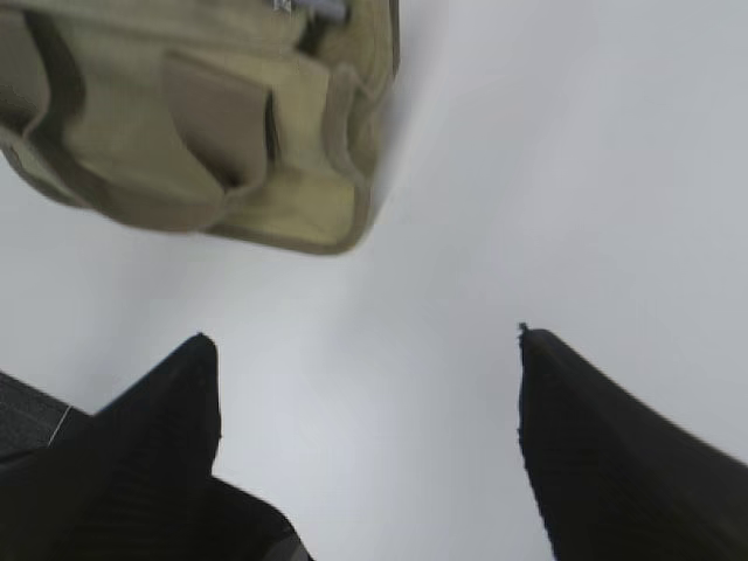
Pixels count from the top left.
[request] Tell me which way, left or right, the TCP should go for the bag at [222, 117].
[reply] Left!
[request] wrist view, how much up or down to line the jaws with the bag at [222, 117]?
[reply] That's 24 mm up, gripper frame.
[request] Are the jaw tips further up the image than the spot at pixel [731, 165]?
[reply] No.
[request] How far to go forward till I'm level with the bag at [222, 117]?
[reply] Around 164 mm forward.
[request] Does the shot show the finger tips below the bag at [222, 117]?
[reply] Yes.
